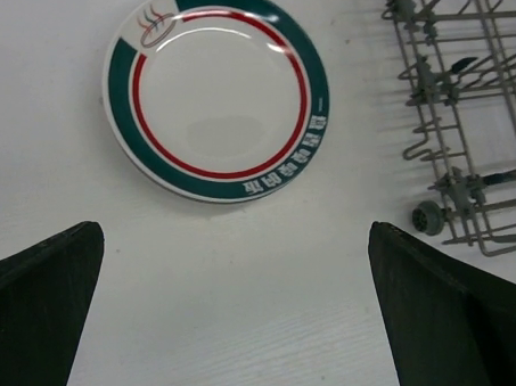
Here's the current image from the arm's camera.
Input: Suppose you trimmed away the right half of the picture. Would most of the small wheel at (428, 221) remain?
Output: no
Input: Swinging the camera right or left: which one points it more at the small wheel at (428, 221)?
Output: right
